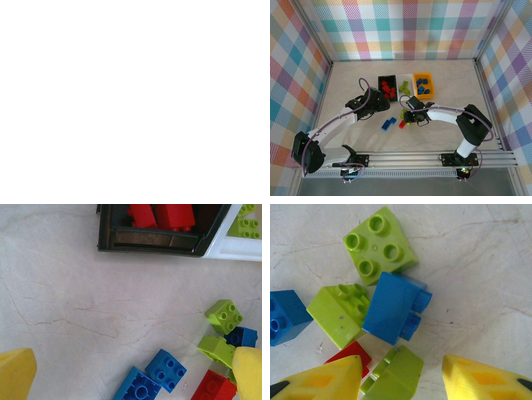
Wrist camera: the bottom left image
<question>To get the black bin @ <150, 240> straight ahead of the gripper, up or down in its camera view?</question>
<answer>I'd say up.</answer>
<question>The gripper should point straight at the white bin @ <250, 248>. How far must it move in each in-plane direction?</question>
<answer>About 14.0 centimeters to the right and 0.9 centimeters up.</answer>
<question>How far away along the pointing direction is the white bin @ <250, 248> from the gripper fingertips?</question>
<answer>That'd be 15.9 centimeters.</answer>
<question>Would moving the gripper 20 centimeters in its pointing direction leave it still before the black bin @ <150, 240>?</question>
<answer>no</answer>
<question>In order to align with the black bin @ <150, 240>, should the arm translate left or right?</question>
<answer>Right, judging by the image.</answer>
